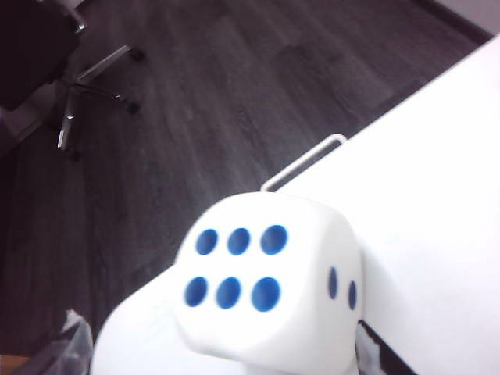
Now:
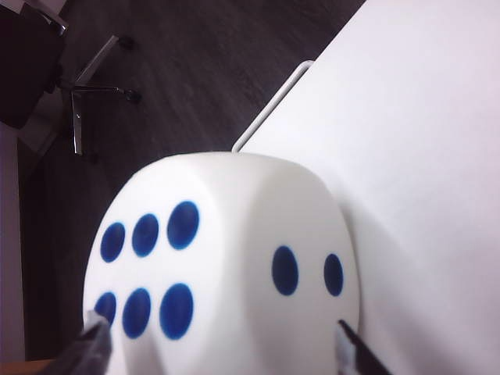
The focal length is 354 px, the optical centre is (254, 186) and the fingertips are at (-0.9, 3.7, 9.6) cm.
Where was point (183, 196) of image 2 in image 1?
[273, 221]
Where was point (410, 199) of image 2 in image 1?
[409, 254]
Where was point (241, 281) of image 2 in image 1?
[313, 283]
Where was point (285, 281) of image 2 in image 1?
[332, 290]
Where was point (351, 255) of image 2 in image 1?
[361, 284]
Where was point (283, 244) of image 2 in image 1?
[333, 266]
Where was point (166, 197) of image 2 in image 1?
[257, 219]
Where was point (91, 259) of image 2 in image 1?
[183, 250]
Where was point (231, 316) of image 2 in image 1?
[307, 304]
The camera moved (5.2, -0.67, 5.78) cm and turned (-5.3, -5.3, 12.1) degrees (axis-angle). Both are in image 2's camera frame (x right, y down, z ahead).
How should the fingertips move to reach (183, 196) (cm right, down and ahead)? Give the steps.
In image 1: (273, 221)
Lens distortion: small
Corrected for the turn = (273, 221) rotated by (5.3, 5.3, -12.1) degrees = (309, 180)
Shift in x = 309 - 183 = 126 px
Pixels from centre = 309 - 254 = 55 px
Depth = (focal length · move right - pixels from centre · move ahead) / shift = (354 · 5.2 - 55 · 5.78) / 126 = (1840.8 - 317.9) / 126 = 1522.9 / 126 = 12.1 cm
Right of the camera = (x - centre x) · depth / focal length = (183 - 254) · 12.1 / 354 = -2.4 cm
Down from the camera = (y - centre y) · depth / focal length = (196 - 186) · 12.1 / 354 = 0.3 cm
Offset = (right, down, depth) - fingertips = (-2.4, 0.3, 12.1) - (-0.9, 3.7, 9.6) = (-1.5, -3.4, 2.5) cm
If I closed now, would that point be between the fingertips? no
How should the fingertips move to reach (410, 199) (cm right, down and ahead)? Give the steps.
In image 1: (409, 254)
Lens distortion: small
Corrected for the turn = (409, 254) rotated by (5.3, 5.3, -12.1) degrees = (456, 185)
Shift in x = 456 - 410 = 46 px
Pixels from centre = 456 - 254 = 202 px
Depth = (focal length · move right - pixels from centre · move ahead) / shift = (354 · 5.2 - 202 · 5.78) / 46 = (1840.8 - 1167.56) / 46 = 673.24 / 46 = 14.6 cm
Right of the camera = (x - centre x) · depth / focal length = (410 - 254) · 14.6 / 354 = 6.4 cm
Down from the camera = (y - centre y) · depth / focal length = (199 - 186) · 14.6 / 354 = 0.5 cm
Offset = (right, down, depth) - fingertips = (6.4, 0.5, 14.6) - (-0.9, 3.7, 9.6) = (7.3, -3.2, 5.0) cm
If I closed now, would that point be between the fingertips? no
